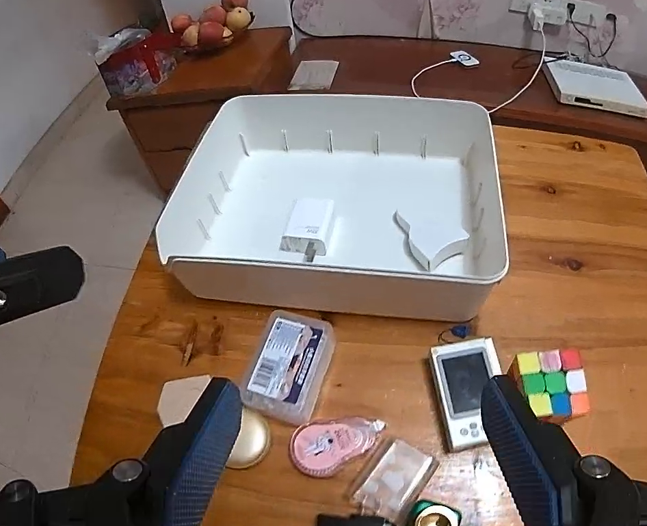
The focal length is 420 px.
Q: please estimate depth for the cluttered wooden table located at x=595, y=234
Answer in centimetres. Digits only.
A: 40.8
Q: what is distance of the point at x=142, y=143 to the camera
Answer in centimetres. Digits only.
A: 121.5
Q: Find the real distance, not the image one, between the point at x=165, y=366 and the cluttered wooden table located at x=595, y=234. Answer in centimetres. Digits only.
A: 48.2
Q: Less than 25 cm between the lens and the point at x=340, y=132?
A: no
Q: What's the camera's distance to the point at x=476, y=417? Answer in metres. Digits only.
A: 0.297
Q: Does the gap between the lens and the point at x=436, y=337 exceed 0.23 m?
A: yes
